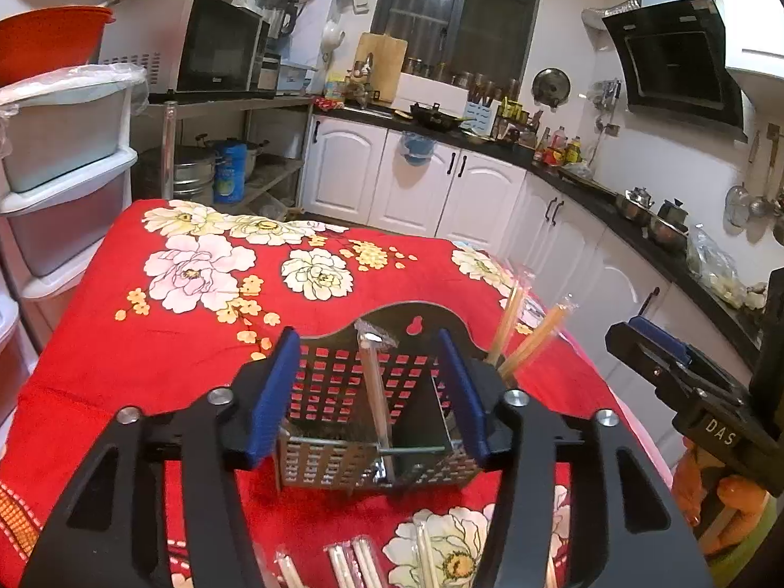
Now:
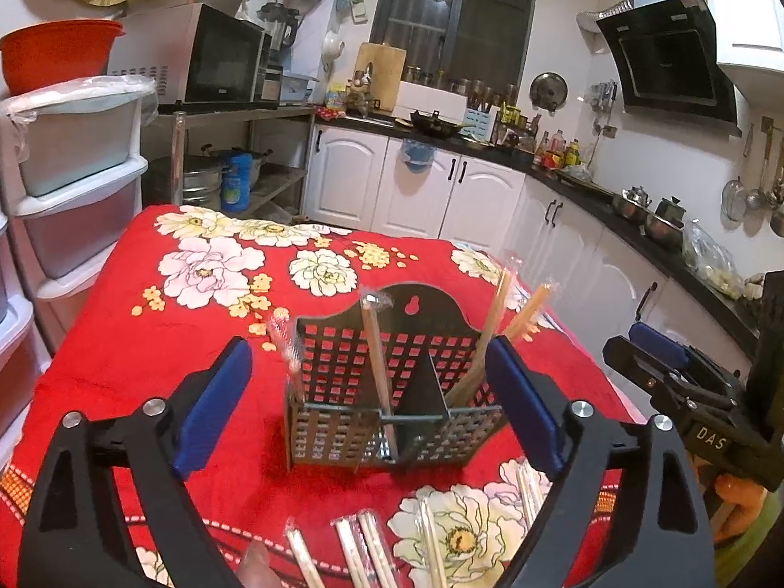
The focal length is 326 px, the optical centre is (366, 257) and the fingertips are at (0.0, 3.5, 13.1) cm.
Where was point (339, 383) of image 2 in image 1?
[333, 402]
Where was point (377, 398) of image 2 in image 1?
[373, 420]
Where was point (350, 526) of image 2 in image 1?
[344, 552]
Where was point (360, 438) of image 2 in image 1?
[355, 466]
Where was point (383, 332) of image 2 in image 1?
[381, 354]
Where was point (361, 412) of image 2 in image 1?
[357, 446]
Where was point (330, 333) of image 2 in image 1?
[323, 354]
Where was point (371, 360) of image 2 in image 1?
[367, 385]
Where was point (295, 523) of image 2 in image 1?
[286, 549]
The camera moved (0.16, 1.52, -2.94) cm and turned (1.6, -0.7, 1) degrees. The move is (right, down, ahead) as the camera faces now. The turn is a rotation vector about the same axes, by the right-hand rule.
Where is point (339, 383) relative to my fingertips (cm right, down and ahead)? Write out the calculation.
Same point in image 1: (333, 402)
Lens distortion: too large to triangulate
Depth by eye ≈ 28.0 cm
Right of the camera ≈ -2.4 cm
Down from the camera ≈ 11.5 cm
From the fingertips = (right, down, depth) - fingertips = (-2.4, 11.5, 28.0) - (0.0, 3.5, 13.1) = (-2.4, 8.0, 14.9) cm
Between the fingers? no
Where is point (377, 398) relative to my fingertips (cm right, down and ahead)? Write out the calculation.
Same point in image 1: (373, 420)
Lens distortion: too large to triangulate
Depth by eye ≈ 20.8 cm
Right of the camera ≈ 0.8 cm
Down from the camera ≈ 9.6 cm
From the fingertips = (right, down, depth) - fingertips = (0.8, 9.6, 20.8) - (0.0, 3.5, 13.1) = (0.8, 6.1, 7.7) cm
Between the fingers? no
